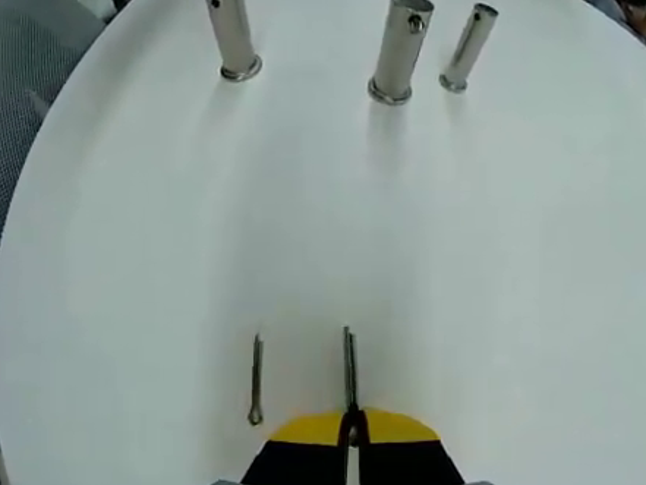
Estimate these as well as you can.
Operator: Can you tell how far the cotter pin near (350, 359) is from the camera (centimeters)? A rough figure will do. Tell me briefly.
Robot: The range from the camera to the cotter pin near (350, 359) is 12 cm.
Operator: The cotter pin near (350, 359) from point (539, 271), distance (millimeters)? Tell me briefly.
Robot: Point (539, 271) lies at a distance from the cotter pin near (350, 359) of about 108 mm.
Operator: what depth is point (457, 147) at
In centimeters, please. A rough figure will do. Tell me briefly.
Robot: The camera is separated from point (457, 147) by 15 cm.
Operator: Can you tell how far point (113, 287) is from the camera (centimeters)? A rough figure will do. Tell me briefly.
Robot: From the viewpoint of this photo, point (113, 287) is 13 cm away.
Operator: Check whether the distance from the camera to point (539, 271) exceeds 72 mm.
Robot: Yes
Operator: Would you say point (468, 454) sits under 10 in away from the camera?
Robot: Yes
